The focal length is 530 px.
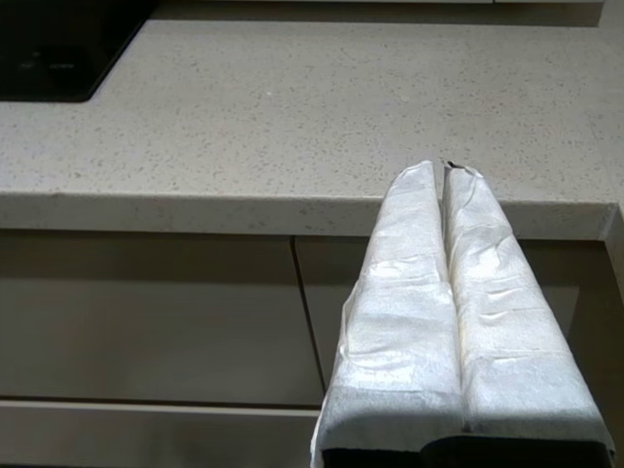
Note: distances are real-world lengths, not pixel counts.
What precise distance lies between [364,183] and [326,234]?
0.051m

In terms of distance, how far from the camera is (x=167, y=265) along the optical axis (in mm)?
436

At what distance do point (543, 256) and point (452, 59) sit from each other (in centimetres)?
16.9

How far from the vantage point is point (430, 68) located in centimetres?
39.7

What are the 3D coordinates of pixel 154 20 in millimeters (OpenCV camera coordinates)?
(-145, -200, 508)

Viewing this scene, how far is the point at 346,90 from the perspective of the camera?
39.3 centimetres

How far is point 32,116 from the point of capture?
439 millimetres

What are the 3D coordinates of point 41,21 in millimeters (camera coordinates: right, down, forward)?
(-256, -205, 534)

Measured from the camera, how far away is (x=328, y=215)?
35.0cm

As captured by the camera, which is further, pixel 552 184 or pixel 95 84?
pixel 95 84

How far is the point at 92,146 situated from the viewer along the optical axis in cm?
40.1

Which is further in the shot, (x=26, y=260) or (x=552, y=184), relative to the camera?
(x=26, y=260)

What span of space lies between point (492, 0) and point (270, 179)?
270 millimetres

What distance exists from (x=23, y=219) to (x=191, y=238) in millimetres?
116

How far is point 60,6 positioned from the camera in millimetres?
549

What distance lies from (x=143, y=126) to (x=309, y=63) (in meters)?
0.136

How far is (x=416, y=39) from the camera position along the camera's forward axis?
16.79 inches

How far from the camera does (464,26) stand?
43.2 centimetres

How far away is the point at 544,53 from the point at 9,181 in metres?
0.404

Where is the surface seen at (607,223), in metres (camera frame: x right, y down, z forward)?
(0.188, -0.006, 0.314)

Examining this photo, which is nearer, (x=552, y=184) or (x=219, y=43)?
(x=552, y=184)
